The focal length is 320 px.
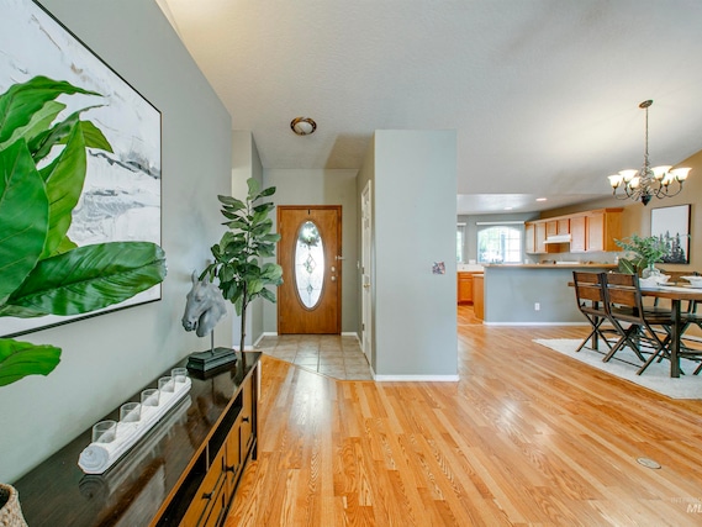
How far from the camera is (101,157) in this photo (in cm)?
112

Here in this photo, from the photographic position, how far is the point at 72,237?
0.98 meters

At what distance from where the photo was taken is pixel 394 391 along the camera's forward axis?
2.88 metres

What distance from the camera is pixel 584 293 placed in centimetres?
400

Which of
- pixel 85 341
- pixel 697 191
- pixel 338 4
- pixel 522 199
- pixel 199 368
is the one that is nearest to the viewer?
pixel 85 341

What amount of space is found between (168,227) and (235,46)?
6.25 ft

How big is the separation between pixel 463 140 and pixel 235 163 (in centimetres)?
280

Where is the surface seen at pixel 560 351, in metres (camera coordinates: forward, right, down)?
(4.15, 2.58, 1.08)

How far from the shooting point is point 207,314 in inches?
64.6

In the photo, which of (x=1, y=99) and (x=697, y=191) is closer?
(x=1, y=99)

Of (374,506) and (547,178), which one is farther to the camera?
(547,178)

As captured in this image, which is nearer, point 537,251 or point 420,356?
point 420,356

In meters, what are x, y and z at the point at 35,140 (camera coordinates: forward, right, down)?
(0.51, -0.52, -0.20)

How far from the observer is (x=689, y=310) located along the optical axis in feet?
13.1

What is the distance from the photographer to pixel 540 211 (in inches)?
325

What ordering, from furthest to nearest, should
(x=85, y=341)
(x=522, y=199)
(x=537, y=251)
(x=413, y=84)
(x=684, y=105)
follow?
(x=537, y=251) > (x=522, y=199) > (x=684, y=105) > (x=413, y=84) > (x=85, y=341)

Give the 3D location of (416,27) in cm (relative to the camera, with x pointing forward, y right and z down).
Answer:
(261, 51, -187)

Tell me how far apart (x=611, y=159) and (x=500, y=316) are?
278cm

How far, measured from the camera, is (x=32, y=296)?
44 centimetres

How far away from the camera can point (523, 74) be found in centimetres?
319

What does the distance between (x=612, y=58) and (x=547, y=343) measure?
10.8ft

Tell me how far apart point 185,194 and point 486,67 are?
2.89m

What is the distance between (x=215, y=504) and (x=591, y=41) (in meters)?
4.23
